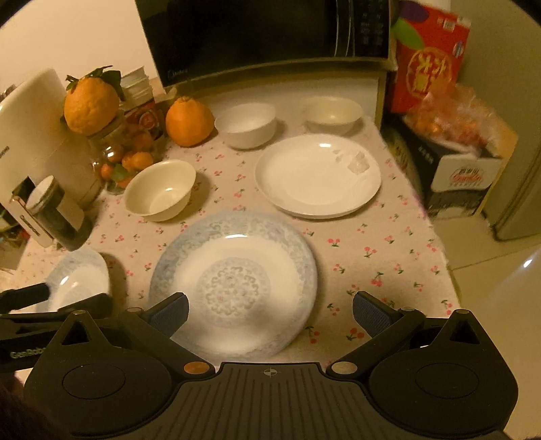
nearest pick (the spot at (346, 319), the spot at (190, 276)): spot at (346, 319)
3D distance between the spot at (305, 285) and the spot at (312, 355) (cm): 6.7
lens-to-spot at (318, 175) distance (cm): 34.7
farther item, the spot at (429, 242) vs the spot at (312, 355): spot at (429, 242)
proximity winner the spot at (305, 285) vs the spot at (125, 237): spot at (305, 285)
